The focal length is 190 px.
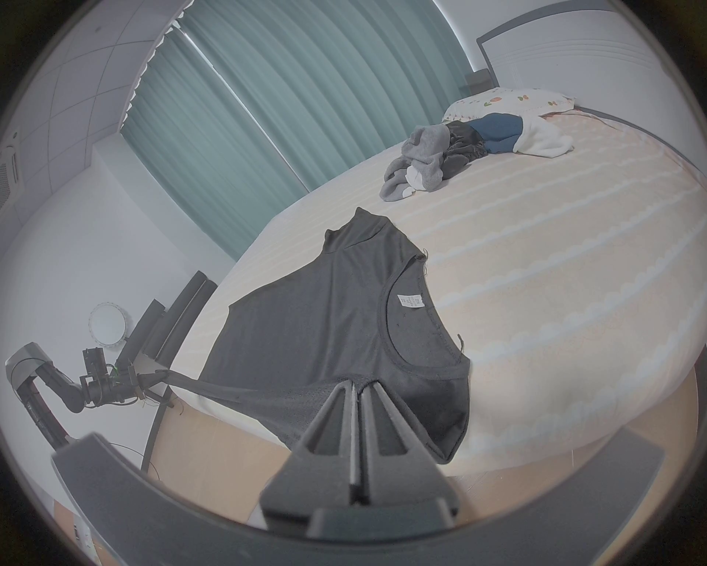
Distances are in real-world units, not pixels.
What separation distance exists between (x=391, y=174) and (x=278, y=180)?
1540mm

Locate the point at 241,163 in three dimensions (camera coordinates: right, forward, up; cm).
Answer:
(-109.9, 150.4, 116.7)

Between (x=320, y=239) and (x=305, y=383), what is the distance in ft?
1.385

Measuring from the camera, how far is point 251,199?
5.867 feet

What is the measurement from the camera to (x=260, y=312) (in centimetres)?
44.9

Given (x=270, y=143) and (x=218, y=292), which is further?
(x=270, y=143)

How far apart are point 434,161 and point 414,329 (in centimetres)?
37.6

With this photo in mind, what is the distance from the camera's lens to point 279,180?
1632 mm

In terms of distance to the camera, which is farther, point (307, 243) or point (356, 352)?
point (307, 243)

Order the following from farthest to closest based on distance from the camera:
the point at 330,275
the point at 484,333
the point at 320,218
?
the point at 320,218
the point at 330,275
the point at 484,333

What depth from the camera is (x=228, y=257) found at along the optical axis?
2379 millimetres

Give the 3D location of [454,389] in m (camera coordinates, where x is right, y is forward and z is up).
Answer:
(0.090, 0.143, -0.094)

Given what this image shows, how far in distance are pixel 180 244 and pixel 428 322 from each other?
273.7 cm

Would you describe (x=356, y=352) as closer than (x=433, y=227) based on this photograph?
Yes

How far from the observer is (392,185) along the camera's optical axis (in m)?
0.492

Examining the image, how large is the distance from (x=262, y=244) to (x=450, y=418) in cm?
115.7

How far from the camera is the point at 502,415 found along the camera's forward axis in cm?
11.0

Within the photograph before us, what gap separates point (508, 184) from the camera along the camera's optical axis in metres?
0.276

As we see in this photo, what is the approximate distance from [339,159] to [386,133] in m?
0.444

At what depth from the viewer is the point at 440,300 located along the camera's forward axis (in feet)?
0.717

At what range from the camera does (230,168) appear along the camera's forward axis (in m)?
1.539

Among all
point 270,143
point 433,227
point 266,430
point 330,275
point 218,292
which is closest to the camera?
point 266,430

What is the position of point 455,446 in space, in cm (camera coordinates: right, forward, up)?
(7.9, 10.9, -12.7)
